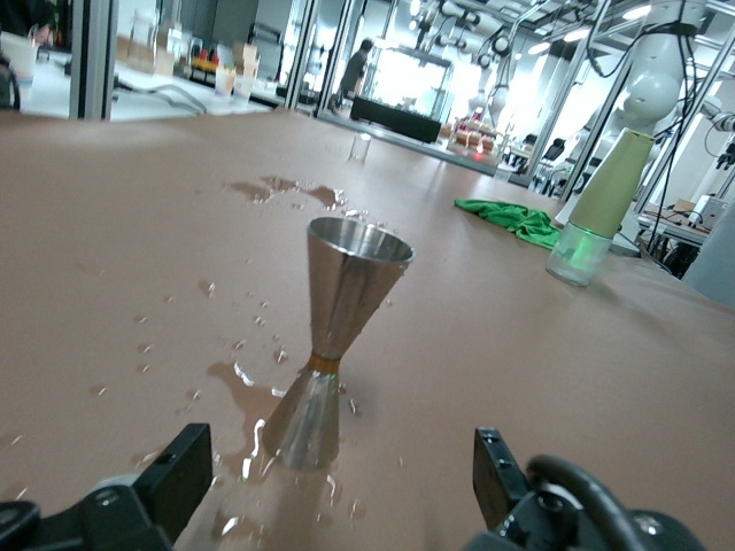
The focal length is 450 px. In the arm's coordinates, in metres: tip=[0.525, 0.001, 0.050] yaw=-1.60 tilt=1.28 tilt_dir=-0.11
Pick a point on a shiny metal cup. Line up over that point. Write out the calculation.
Shiny metal cup: pixel (358, 261)
Going straight down, the gripper lands at: (312, 545)
Gap right in the picture ≈ -0.011 m (measured in the arm's xy plane; from this camera angle, the point appears right of the landing spot)
Gap up in the picture ≈ 0.034 m
Picture right, in the arm's axes = (cos(yaw), sin(yaw)) = (cos(-1.60), sin(-1.60)) = (-0.029, -1.000)
Picture up, in the arm's axes = (-sin(yaw), cos(yaw)) = (1.000, -0.029)
Move = gap right × picture right + gap up × picture up = -0.011 × (-0.029, -1.000) + 0.034 × (1.000, -0.029) = (0.034, 0.010) m
Goal = tip + move = (0.525, 0.001) + (0.034, 0.010) = (0.559, 0.011) m
Distance to move = √(0.034² + 0.010²) = 0.035 m
Lined up already (within 0.02 m)? 0.035 ≥ 0.02, so no
